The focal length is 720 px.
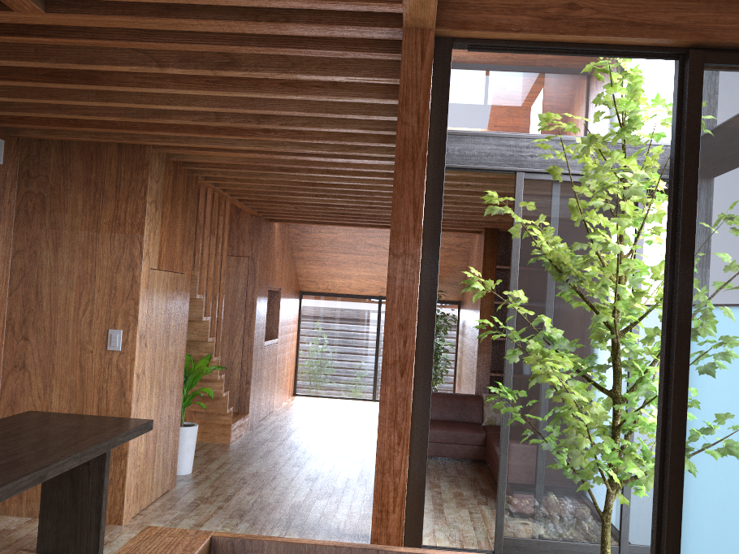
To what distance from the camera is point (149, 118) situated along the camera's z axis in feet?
12.1

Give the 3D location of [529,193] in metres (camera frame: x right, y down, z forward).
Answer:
(0.96, -0.50, 4.32)

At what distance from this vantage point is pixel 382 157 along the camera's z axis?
4.35 meters

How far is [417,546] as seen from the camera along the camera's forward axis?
7.37ft

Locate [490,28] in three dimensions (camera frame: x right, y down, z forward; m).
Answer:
(0.38, -0.77, 2.24)

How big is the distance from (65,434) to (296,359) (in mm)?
7291

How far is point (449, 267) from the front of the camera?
32.5 ft

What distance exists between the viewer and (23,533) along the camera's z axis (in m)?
4.09

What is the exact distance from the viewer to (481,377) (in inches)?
298

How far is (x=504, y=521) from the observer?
13.9 ft

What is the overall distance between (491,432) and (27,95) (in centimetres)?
489

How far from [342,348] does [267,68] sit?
26.6 feet

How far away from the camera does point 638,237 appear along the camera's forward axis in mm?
3250

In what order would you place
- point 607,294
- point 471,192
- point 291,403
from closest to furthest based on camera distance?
point 607,294
point 471,192
point 291,403

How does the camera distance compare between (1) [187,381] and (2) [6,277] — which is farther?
(1) [187,381]

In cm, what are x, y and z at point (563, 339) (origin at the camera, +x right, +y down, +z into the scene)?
(92, 30, 340)

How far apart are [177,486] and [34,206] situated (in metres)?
2.23

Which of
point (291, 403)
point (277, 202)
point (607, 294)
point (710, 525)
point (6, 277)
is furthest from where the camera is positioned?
point (291, 403)

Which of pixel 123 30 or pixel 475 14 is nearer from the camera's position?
pixel 475 14

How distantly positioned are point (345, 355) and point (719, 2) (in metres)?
8.82

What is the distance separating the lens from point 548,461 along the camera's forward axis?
4.25 meters

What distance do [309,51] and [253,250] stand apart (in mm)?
5349

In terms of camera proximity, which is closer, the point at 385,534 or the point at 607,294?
the point at 385,534
